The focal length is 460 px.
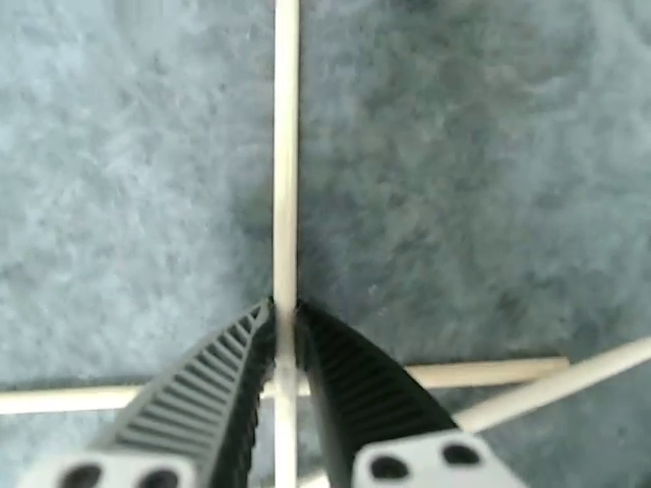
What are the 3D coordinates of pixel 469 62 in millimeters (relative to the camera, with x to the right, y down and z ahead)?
(32, -41, 104)

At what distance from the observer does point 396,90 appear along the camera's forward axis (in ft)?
0.35

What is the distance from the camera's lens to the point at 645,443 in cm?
11.8

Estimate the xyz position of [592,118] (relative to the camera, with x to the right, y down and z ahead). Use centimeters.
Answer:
(6.0, -2.8, 10.3)

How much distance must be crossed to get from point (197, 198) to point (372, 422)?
0.07 metres

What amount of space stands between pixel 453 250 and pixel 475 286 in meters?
0.01

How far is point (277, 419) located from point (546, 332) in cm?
7.6

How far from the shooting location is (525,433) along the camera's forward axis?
122 mm

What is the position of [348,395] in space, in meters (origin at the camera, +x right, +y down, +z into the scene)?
(0.005, 0.029, 0.089)

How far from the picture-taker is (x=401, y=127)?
0.11 m

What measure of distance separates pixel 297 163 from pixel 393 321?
0.05 meters

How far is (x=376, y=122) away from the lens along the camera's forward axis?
0.361ft

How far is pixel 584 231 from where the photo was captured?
0.11m

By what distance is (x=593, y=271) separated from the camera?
4.38 inches

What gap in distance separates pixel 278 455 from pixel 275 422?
0.42 inches

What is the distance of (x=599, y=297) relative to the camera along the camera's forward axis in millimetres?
113

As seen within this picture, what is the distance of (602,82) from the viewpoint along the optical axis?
101 millimetres
